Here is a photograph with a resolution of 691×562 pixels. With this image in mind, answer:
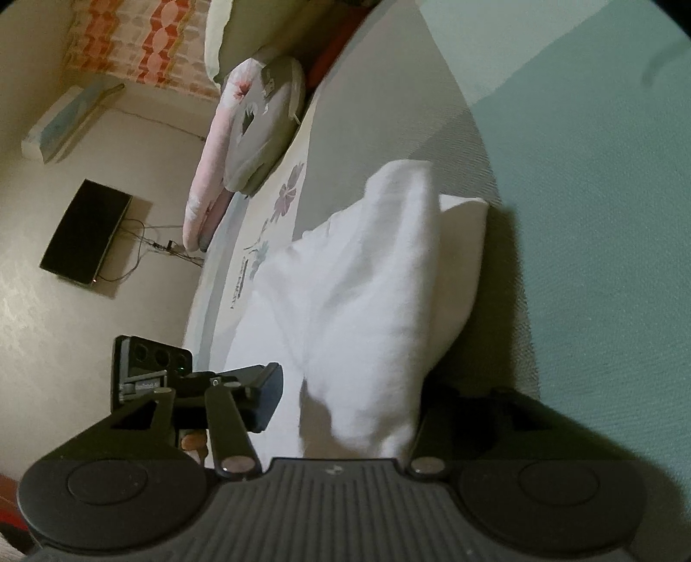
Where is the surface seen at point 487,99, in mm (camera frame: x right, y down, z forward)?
(83, -107, 136)

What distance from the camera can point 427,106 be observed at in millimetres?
185

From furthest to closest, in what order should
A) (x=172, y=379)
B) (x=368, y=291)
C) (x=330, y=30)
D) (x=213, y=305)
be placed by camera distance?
(x=213, y=305), (x=330, y=30), (x=172, y=379), (x=368, y=291)

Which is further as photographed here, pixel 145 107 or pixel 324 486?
pixel 145 107

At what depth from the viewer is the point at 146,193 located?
2012 millimetres

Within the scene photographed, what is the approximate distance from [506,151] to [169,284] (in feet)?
7.08

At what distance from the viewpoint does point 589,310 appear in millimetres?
77

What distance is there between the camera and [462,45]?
0.16 m

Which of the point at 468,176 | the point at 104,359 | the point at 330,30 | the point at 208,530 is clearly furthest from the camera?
the point at 104,359

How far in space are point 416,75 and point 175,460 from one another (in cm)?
28.3

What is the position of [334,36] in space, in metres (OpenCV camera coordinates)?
(0.000, -0.567, 0.532)

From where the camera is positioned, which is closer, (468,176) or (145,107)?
(468,176)

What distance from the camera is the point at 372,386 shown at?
0.325 ft

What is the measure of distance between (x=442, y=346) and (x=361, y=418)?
36 mm

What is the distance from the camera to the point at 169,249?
1.99 metres

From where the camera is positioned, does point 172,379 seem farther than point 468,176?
Yes

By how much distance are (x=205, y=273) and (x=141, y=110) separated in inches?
87.48

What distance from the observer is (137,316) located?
1757mm

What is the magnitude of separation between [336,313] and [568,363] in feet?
0.28

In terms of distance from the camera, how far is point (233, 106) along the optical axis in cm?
74.4

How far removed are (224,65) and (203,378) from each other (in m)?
0.59

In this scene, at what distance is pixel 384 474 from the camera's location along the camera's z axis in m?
0.06

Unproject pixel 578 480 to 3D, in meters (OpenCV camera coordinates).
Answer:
(0.048, 0.036, 0.042)
